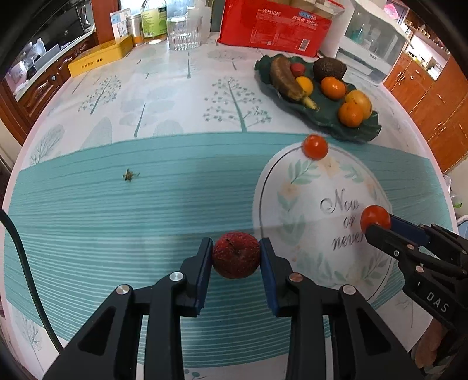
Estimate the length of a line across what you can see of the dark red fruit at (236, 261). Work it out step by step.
Real span ≈ 3.1 cm
Edge pixels: (236, 231), (236, 279)
Span in pixels = 279 − 231 = 48 px
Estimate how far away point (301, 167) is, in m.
0.18
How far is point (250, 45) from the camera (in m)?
0.32
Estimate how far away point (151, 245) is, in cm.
13.5
